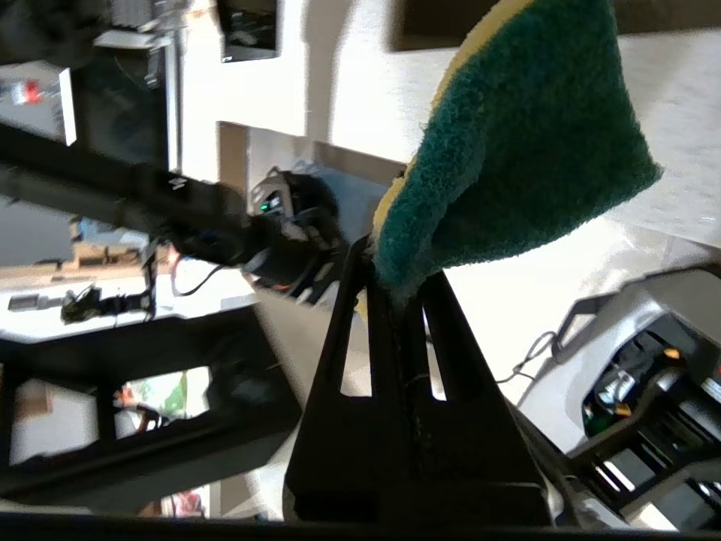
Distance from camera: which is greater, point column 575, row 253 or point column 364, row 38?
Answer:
point column 575, row 253
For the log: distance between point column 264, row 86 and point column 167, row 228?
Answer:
366 millimeters
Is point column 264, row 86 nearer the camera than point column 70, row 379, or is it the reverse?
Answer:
point column 70, row 379
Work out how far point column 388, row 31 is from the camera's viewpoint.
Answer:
484 millimeters
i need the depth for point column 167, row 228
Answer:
532 millimeters
